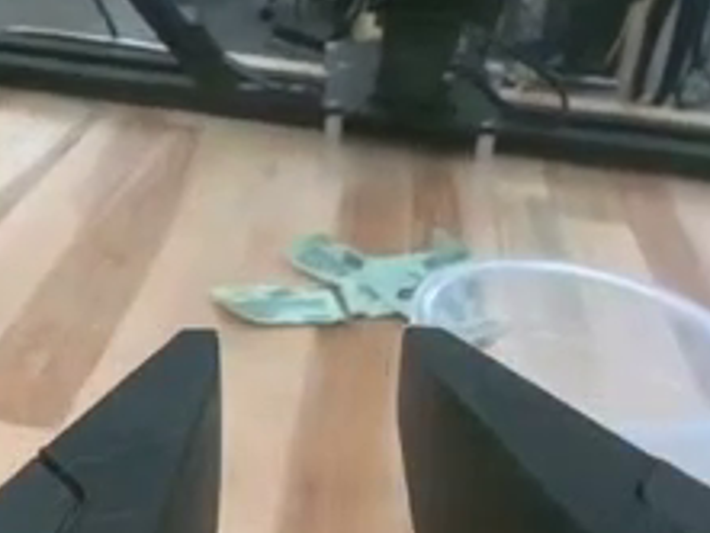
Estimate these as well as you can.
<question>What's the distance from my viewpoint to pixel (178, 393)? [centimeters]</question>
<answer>It's about 9 cm away.</answer>
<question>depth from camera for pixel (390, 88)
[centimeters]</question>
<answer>I'd estimate 75 cm.</answer>
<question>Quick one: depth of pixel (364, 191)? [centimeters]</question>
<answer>Maybe 66 cm.</answer>
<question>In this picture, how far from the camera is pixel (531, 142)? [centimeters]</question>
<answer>Roughly 76 cm.</answer>
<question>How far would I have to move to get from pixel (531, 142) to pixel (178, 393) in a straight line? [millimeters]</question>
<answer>Looks like 694 mm.</answer>
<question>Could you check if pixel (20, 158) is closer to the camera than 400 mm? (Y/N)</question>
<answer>N.</answer>
